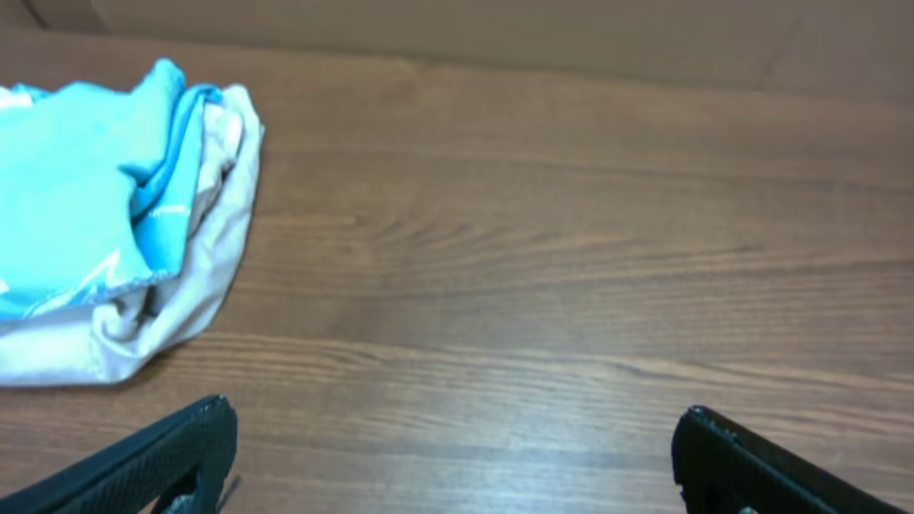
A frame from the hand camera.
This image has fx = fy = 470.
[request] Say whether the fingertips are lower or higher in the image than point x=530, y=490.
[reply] higher
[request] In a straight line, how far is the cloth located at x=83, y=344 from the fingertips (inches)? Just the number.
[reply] 12.0
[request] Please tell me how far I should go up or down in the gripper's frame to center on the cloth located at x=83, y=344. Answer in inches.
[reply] down: 4.1
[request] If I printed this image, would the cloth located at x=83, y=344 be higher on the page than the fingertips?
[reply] yes
